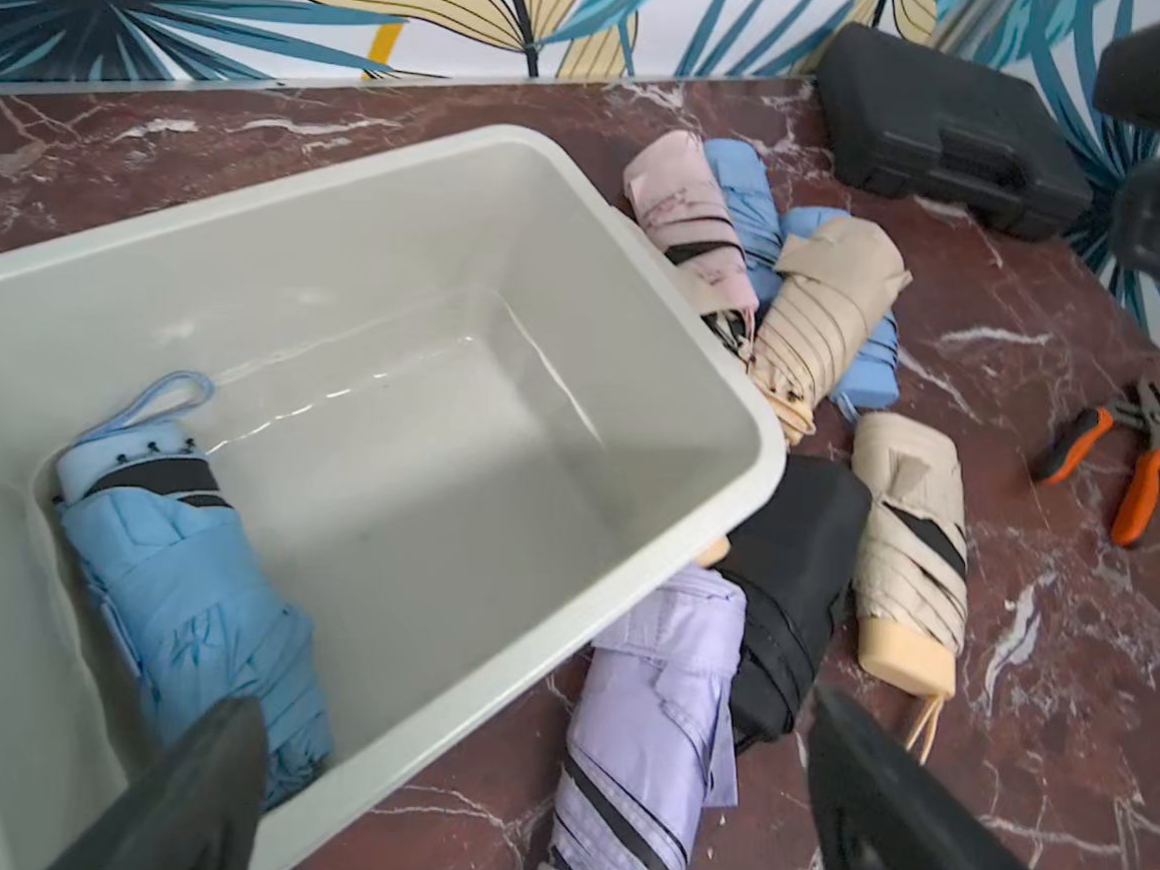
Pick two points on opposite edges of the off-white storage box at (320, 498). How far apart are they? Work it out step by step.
Actual span ≈ 21.5 cm
Edge pixels: (238, 190), (397, 787)
Apparent span = √((397 − 238)² + (787 − 190)²) = 618 px
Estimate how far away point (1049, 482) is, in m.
0.506
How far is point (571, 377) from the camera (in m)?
0.390
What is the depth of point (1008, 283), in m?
0.637
